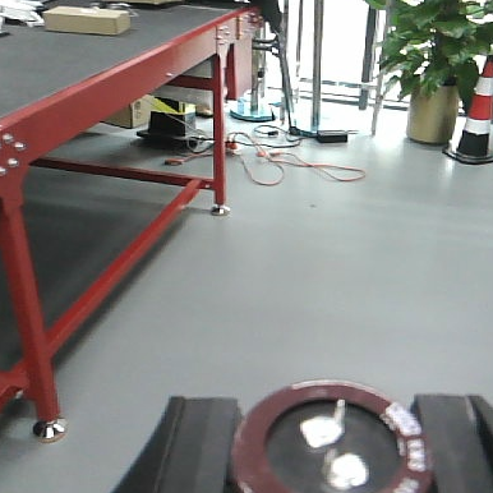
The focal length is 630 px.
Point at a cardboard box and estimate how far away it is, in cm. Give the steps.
Position in the image: (104, 22)
Edges: (43, 18), (129, 23)
Span in the image = √((129 − 43)² + (23 − 18)²) = 86 px
Actual span ≈ 25.3 cm
Distance = focal length × actual span / span in the image = 630 × 25.3 / 86 = 185.3 cm
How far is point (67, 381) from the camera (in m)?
1.720
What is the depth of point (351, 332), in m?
1.965
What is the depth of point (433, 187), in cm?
297.8
